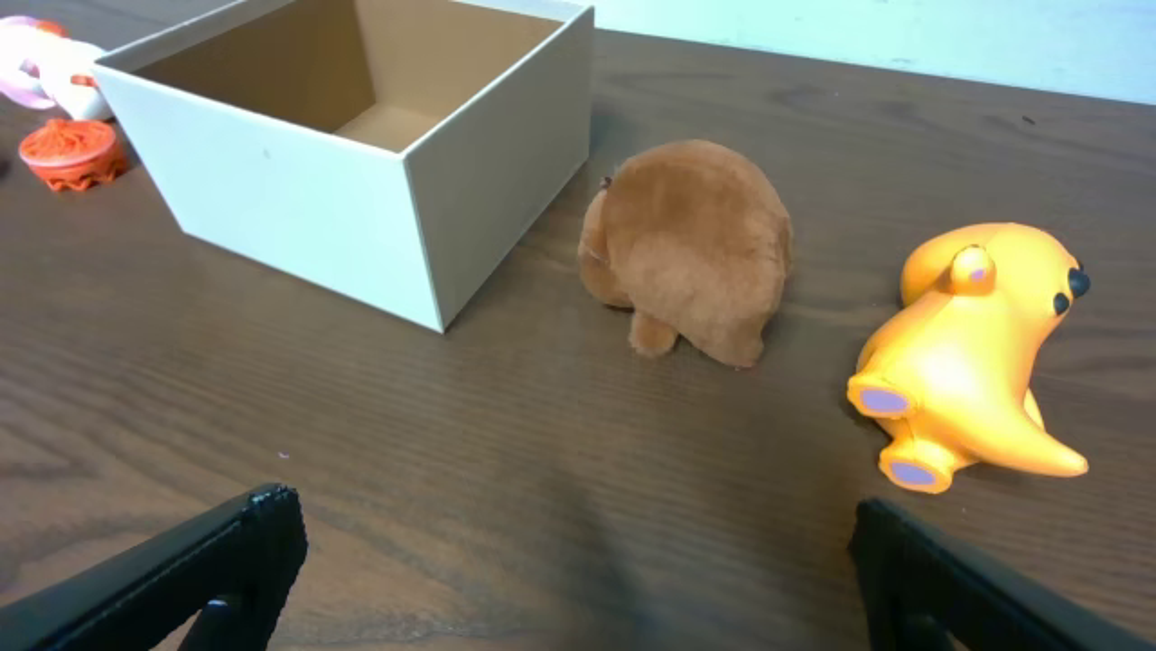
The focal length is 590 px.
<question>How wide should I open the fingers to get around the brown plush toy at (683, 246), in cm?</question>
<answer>The width of the brown plush toy at (683, 246) is 9.4 cm.</answer>
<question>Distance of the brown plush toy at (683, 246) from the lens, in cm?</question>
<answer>The camera sees the brown plush toy at (683, 246) at a depth of 24.7 cm.</answer>
